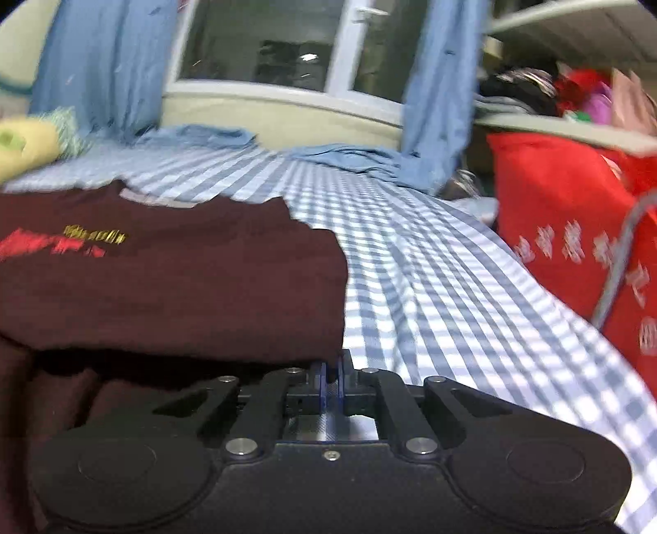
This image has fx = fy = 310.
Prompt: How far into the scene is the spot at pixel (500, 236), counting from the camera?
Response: 21.7 inches or so.

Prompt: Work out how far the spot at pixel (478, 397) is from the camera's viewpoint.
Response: 2.8 inches or so.

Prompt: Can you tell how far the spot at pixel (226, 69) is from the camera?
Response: Looks like 48.6 inches.

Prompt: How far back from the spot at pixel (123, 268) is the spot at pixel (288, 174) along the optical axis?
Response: It's 23.9 inches farther away.

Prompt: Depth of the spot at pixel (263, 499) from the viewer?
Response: Depth: 1.5 inches.

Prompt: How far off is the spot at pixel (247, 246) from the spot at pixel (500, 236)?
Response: I get 20.1 inches.

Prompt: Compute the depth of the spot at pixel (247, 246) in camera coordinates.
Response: Maybe 10.4 inches.

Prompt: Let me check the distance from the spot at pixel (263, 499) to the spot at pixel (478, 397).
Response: Somewhere around 2.4 inches.

